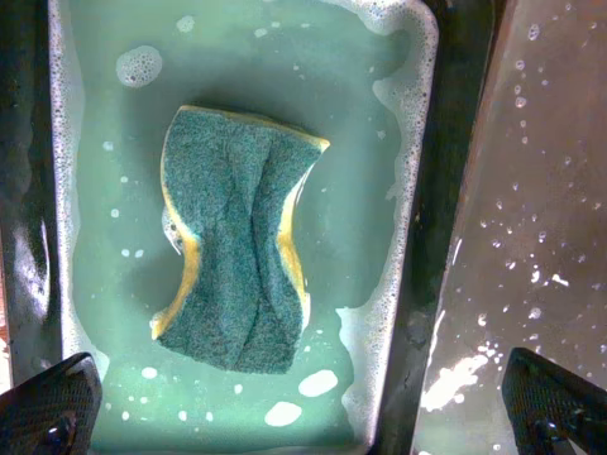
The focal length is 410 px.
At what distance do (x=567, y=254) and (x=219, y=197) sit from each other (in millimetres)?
200

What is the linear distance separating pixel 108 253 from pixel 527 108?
22.7cm

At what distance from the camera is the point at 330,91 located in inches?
7.70

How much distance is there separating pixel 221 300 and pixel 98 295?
0.07 m

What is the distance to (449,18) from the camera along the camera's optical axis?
0.638 ft

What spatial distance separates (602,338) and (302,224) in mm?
205

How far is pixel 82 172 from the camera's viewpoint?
0.628 feet

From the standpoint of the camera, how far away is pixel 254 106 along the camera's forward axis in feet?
0.64

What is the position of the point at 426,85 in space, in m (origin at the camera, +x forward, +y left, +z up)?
(0.200, -0.060, 0.069)

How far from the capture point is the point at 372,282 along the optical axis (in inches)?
8.69

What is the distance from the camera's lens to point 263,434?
0.24 meters

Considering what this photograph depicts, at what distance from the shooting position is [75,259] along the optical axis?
0.20m

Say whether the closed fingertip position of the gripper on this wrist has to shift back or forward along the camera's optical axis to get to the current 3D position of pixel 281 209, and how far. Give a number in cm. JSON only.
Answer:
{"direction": "forward", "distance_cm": 9.1}

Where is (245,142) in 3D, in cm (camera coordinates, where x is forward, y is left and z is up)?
(17.6, 2.5, 3.7)

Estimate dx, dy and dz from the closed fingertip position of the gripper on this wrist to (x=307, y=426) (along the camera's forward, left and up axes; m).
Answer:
(0.143, -0.003, -0.082)

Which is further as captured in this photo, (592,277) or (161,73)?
(592,277)

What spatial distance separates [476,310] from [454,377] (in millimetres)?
45

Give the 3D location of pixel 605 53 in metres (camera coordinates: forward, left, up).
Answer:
(0.211, -0.157, 0.090)

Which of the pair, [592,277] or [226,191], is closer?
[226,191]

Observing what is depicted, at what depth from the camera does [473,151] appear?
21.6cm

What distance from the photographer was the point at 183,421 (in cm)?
22.9

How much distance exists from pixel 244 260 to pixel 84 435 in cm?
10.5

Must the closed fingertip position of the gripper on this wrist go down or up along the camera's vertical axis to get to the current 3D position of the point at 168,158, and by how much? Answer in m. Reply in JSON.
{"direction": "up", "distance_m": 0.063}

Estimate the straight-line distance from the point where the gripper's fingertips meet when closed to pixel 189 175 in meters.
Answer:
0.11
